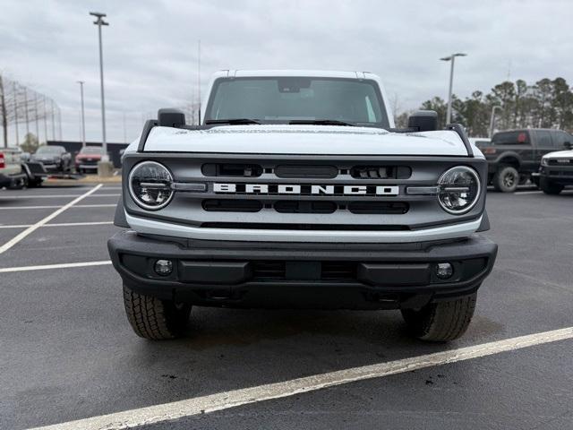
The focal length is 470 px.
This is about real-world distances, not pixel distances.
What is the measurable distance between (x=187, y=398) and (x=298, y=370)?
2.24 ft

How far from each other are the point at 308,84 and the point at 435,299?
237cm

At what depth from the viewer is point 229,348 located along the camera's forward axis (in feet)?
10.3

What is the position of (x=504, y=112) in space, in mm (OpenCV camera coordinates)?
(24147, -11354, 52375)

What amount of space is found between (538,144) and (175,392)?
1480 centimetres

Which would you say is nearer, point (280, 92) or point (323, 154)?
point (323, 154)

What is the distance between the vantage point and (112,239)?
2512 millimetres

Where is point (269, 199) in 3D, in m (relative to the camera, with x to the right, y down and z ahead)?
(-0.09, -0.08, 2.40)

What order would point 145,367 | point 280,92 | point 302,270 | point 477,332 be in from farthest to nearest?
1. point 280,92
2. point 477,332
3. point 145,367
4. point 302,270

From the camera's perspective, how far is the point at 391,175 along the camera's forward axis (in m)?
2.47

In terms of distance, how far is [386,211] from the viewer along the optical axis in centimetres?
248

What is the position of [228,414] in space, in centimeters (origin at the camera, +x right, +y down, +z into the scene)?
(-29, 99, 236)

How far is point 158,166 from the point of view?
246 cm

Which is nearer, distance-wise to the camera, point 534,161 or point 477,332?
point 477,332

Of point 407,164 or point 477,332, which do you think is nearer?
point 407,164

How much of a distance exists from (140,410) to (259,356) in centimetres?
86

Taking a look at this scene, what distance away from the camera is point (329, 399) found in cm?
251

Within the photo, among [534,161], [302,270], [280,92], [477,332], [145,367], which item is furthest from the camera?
[534,161]

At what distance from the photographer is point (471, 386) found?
2.67 m

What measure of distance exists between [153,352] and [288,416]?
1.14 meters

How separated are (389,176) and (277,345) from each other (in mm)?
1438

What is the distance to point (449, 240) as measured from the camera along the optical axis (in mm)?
2480

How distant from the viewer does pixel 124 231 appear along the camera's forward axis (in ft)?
8.50
